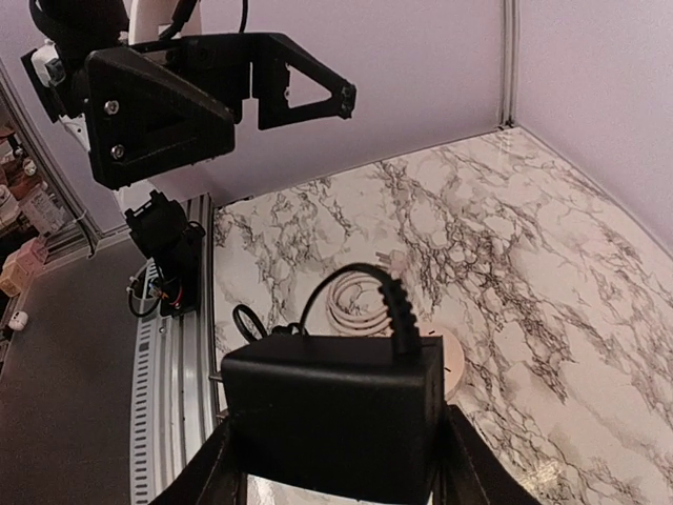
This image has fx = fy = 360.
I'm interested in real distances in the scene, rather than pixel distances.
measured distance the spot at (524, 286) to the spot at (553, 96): 453mm.
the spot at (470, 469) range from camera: 63mm.
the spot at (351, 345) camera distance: 83mm.
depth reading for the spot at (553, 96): 608mm.
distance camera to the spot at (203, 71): 186mm.
